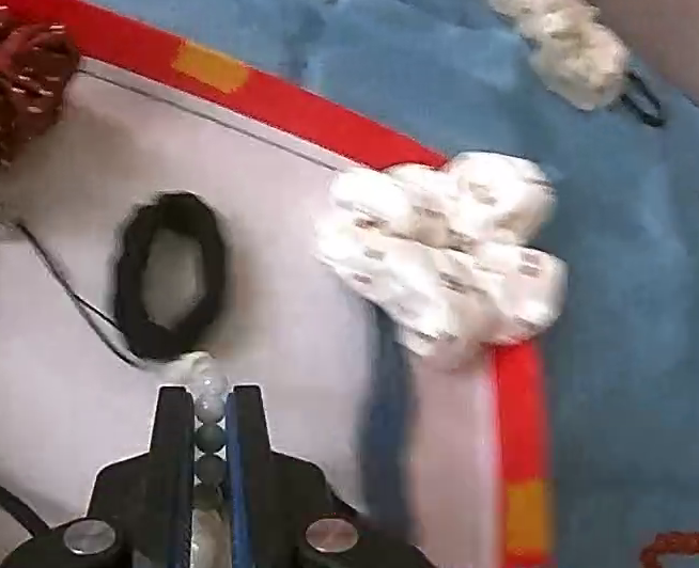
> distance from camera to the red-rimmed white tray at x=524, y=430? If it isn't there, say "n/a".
225 mm.
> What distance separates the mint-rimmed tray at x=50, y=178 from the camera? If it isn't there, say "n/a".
n/a
